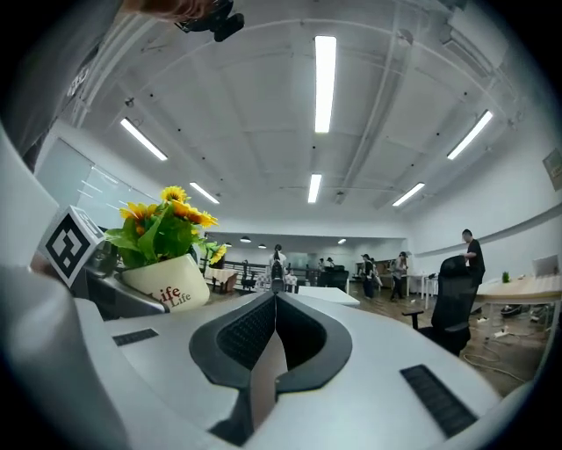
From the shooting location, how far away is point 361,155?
257.3 centimetres

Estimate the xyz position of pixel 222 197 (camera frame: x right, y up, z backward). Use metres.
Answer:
(-2.364, 1.175, -5.092)

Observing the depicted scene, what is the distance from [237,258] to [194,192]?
3.25 meters

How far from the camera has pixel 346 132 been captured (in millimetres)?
2208

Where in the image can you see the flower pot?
[165,282]

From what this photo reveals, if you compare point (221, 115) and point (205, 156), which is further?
point (205, 156)

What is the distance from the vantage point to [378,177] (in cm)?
310.9

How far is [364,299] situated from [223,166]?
6144 millimetres

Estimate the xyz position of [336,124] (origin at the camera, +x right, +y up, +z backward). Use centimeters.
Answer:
(108.8, 197.5, -209.2)

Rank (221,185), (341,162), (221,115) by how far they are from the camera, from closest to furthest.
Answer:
(221,115)
(341,162)
(221,185)

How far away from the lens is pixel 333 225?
14.668ft

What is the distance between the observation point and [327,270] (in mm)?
3392

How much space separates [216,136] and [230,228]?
10.646ft

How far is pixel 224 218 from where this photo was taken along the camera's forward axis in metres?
5.09

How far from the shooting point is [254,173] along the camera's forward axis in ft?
12.71

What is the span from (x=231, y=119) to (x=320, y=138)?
1.91 metres

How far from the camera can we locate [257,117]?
85.41 inches

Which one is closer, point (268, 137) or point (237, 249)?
point (268, 137)
